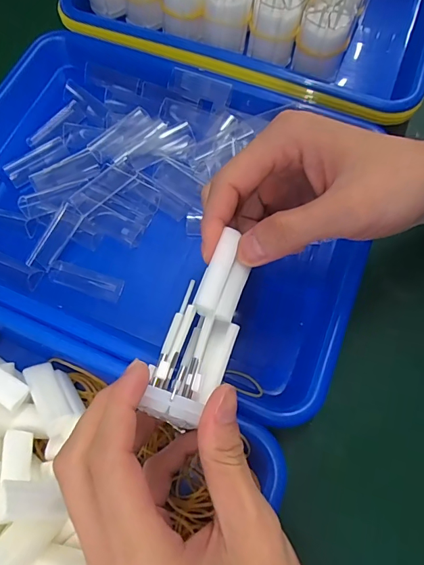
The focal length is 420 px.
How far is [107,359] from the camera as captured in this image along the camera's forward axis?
0.270 metres

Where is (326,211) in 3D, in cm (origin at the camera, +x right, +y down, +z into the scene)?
(5.3, -3.3, 19.6)

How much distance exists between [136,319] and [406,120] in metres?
0.267

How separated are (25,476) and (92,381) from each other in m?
0.068

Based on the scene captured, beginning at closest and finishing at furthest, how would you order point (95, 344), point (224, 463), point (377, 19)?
point (224, 463)
point (95, 344)
point (377, 19)

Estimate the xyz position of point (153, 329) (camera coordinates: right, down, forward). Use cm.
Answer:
(-4.3, 3.4, 30.0)

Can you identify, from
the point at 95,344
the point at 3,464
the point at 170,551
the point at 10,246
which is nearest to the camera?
the point at 170,551

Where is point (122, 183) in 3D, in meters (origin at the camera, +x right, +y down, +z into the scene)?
(-0.072, -0.080, 0.324)

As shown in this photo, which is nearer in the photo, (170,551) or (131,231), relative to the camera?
(170,551)

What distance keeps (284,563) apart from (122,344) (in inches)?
5.87

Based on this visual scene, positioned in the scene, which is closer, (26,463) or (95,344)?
(26,463)

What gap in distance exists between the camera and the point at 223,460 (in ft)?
0.601

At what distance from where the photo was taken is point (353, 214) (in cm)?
19.4

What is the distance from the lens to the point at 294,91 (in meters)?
0.340

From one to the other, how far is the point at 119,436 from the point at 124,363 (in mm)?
108

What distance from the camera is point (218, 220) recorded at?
0.214 m

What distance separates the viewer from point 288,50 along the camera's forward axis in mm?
362

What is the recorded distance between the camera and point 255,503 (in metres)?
0.182

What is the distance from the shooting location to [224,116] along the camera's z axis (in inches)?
13.55

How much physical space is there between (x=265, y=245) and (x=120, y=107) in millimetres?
235

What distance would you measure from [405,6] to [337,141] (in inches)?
12.66

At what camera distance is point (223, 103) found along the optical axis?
346 mm
